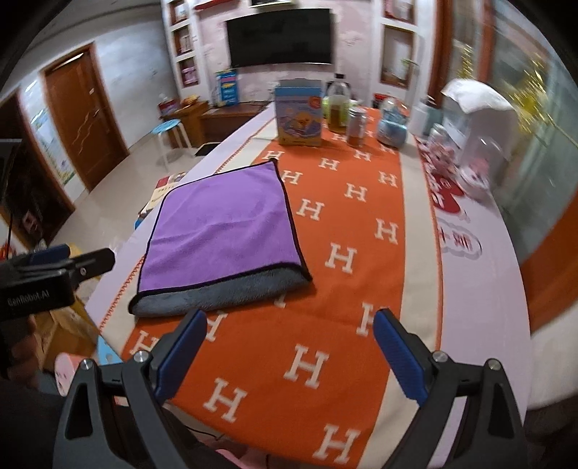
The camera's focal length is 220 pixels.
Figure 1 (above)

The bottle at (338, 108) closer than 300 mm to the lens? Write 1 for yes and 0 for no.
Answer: 0
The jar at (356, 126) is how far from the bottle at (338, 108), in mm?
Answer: 108 mm.
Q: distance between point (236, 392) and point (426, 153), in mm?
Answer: 785 mm.
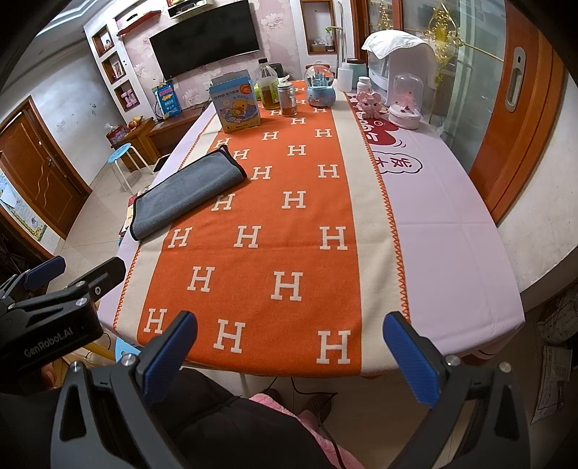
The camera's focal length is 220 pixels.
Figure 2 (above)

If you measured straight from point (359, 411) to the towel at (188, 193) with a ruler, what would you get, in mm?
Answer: 1067 mm.
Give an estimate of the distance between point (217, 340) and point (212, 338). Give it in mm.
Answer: 9 mm.
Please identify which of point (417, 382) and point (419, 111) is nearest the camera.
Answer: Point (417, 382).
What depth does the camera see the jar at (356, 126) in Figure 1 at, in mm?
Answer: 522 mm.
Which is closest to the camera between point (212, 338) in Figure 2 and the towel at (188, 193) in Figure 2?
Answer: Point (212, 338) in Figure 2.
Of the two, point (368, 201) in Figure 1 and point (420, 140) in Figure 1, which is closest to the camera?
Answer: Point (368, 201) in Figure 1.
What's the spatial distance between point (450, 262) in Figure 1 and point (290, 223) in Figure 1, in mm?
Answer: 309 mm.
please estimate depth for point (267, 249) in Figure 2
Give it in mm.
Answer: 367 mm.
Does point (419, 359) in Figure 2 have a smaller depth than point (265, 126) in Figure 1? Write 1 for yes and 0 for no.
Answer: 1
